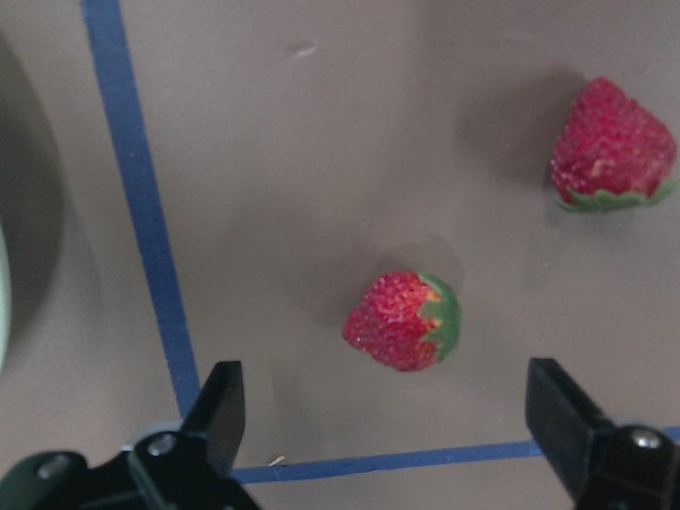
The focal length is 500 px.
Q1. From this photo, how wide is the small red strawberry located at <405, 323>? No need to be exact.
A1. The span of the small red strawberry located at <405, 323> from edge to edge is 3 cm.

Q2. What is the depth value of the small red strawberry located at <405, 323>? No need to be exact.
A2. The distance from the camera to the small red strawberry located at <405, 323> is 15 cm.

